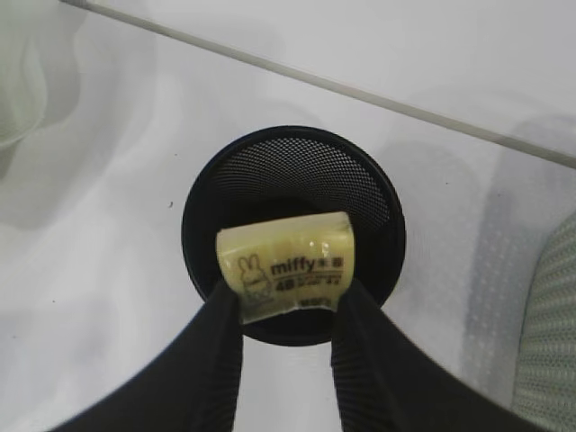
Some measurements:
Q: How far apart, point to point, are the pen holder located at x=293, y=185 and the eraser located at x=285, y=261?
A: 5.3 inches.
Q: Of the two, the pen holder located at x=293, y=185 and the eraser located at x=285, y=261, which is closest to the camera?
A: The eraser.
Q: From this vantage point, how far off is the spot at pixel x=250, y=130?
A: 11.2 inches.
